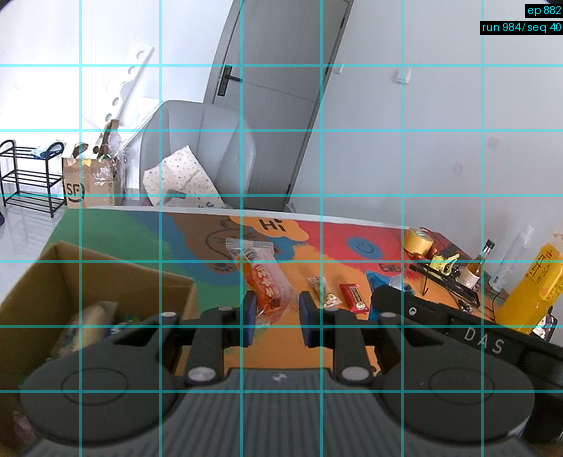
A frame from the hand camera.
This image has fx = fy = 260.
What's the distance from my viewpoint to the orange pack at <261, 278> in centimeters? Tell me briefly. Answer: Depth: 15.9 cm.
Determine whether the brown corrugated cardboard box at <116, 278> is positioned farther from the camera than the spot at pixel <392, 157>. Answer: no
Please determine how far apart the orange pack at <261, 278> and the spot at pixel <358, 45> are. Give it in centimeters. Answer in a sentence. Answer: They're about 195.7 cm apart.
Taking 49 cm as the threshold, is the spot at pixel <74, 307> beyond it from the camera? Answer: no
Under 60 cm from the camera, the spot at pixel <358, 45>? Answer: no
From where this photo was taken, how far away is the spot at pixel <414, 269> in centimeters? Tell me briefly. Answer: Around 54.7 cm.
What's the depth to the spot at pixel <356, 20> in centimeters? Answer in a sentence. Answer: It's 140.8 cm away.
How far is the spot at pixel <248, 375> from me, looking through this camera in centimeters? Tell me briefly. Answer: Somewhere near 5.9 cm.
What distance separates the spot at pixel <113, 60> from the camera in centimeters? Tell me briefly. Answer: 120.2 cm.
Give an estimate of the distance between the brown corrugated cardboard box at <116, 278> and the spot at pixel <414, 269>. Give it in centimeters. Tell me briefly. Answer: Somewhere around 57.8 cm.
